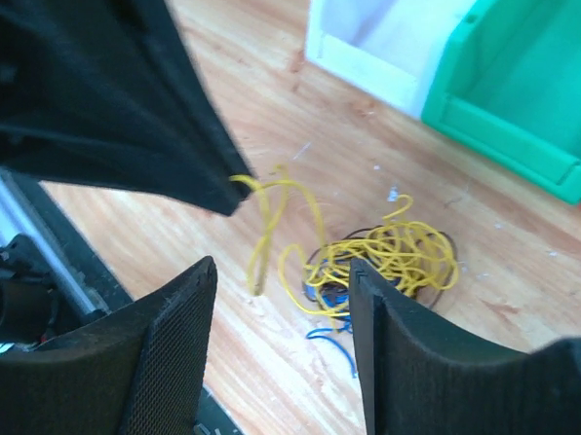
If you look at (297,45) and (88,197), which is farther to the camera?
(88,197)

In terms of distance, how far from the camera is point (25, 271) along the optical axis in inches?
17.80

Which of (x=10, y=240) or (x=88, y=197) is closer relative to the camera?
(x=88, y=197)

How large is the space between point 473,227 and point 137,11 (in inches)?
10.83

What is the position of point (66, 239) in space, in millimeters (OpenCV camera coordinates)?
(-248, 25, 468)

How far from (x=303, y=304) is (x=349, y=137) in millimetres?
148

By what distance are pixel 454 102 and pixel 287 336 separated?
220 millimetres

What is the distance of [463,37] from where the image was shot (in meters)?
0.264

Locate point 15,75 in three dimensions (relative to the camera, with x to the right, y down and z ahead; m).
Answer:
(-0.073, -0.038, 0.111)

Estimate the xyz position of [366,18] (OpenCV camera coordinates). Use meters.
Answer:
(0.070, -0.183, 0.382)

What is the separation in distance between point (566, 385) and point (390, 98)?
315 mm

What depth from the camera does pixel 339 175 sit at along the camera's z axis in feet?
1.180

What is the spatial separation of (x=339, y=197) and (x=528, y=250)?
0.148m

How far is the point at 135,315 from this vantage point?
3.64 inches

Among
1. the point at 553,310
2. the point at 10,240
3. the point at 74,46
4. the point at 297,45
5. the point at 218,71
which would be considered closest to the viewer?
the point at 74,46

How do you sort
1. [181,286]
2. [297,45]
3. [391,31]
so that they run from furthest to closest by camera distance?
[297,45] > [391,31] > [181,286]

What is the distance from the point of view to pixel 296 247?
359mm

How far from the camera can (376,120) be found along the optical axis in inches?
14.16

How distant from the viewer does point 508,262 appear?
0.294 metres

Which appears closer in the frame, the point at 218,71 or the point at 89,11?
the point at 89,11

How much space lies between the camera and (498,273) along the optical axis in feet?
0.967

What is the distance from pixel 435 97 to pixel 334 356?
207mm

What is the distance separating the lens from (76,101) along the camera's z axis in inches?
4.73
